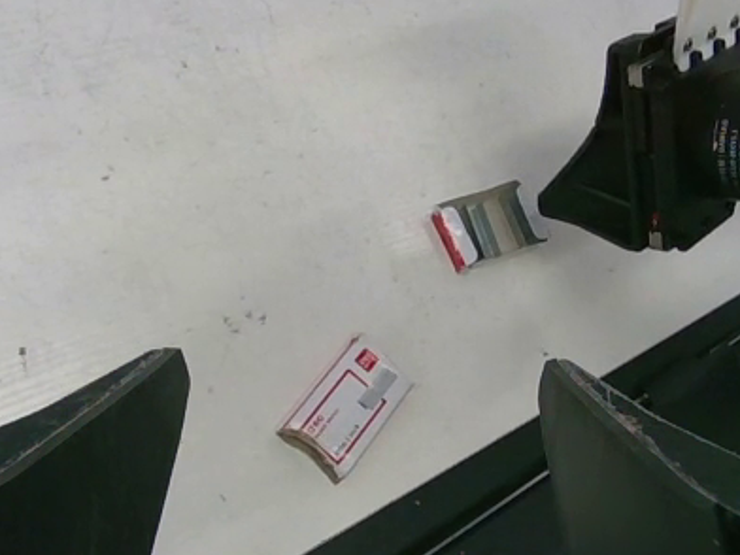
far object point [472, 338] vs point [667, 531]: Point [472, 338].
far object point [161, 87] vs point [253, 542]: Point [161, 87].
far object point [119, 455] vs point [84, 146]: Point [84, 146].
